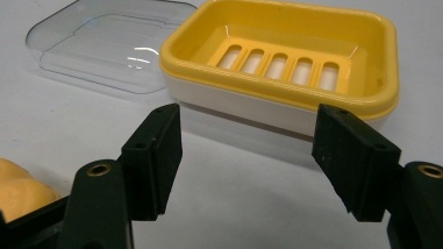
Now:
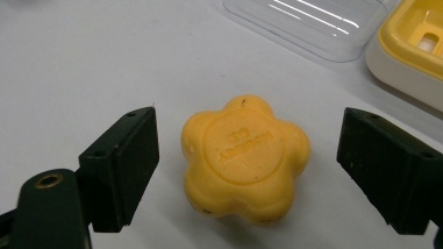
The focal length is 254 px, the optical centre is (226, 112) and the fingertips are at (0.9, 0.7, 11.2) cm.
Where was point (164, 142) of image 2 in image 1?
out of view
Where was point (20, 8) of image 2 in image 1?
out of view
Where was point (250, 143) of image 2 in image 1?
out of view
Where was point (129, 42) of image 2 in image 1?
out of view
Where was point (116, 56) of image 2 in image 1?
out of view
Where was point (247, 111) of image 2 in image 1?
out of view
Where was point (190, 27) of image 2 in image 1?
out of view
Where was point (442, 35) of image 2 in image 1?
[244, 44]
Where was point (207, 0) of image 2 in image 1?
[17, 65]
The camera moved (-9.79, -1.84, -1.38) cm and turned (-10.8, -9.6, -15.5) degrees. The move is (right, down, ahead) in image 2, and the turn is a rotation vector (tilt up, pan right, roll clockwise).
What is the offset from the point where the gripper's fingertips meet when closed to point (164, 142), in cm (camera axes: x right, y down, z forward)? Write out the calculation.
Same point in image 1: out of view, so can't triangulate
Depth: about 15.8 cm
Right of the camera = (x - centre x) * depth / focal length = (164 - 226) * 15.8 / 254 = -3.9 cm
Down from the camera = (y - centre y) * depth / focal length = (142 - 112) * 15.8 / 254 = 1.9 cm
Offset = (right, down, depth) - fingertips = (-3.9, 1.9, 15.8) - (0.9, 0.7, 11.2) = (-4.8, 1.2, 4.6) cm
Is that point where the fingertips would close? no
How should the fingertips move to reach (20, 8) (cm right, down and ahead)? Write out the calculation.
Same point in image 1: out of view, so can't triangulate
Depth: about 23.3 cm
Right of the camera: about -19.1 cm
Down from the camera: about -9.6 cm
Offset = (right, down, depth) - fingertips = (-19.1, -9.6, 23.3) - (0.9, 0.7, 11.2) = (-20.0, -10.3, 12.1) cm
Is that point where the fingertips would close? no
